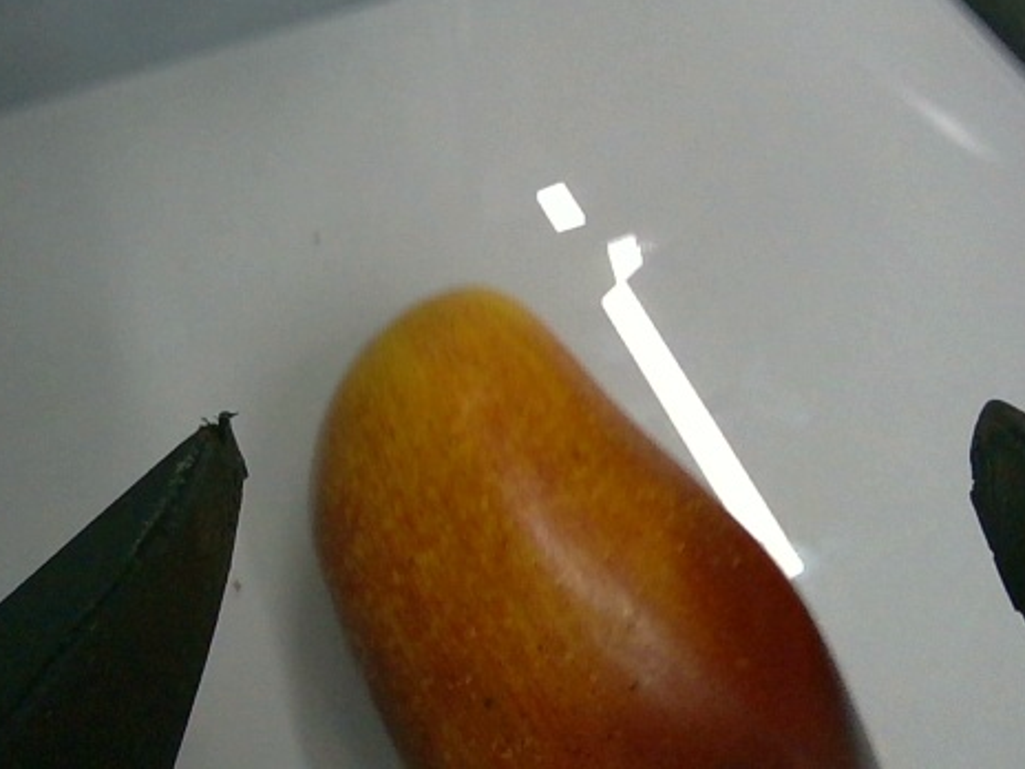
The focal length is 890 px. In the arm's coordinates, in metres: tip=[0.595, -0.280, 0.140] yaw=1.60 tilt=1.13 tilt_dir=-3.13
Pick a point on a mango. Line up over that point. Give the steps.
Mango: at (553, 604)
Where the gripper would land: (586, 528)
Gap right in the image ≈ -0.004 m
Gap up in the image ≈ -0.009 m
Image right, in the arm's axes = (cos(yaw), sin(yaw)) = (cos(1.60), sin(1.60)) = (-0.029, 1.000)
Image up, in the arm's axes = (-sin(yaw), cos(yaw)) = (-1.000, -0.029)
Move = gap right × image right + gap up × image up = -0.004 × (-0.029, 1.000) + (-0.009) × (-1.000, -0.029) = (0.009, -0.004) m
Target = tip + move = (0.595, -0.280) + (0.009, -0.004) = (0.604, -0.284) m
Length of the move = √(0.009² + (-0.004)²) = 0.010 m
Lined up before moving (within 0.02 m)? 0.010 < 0.02, so yes
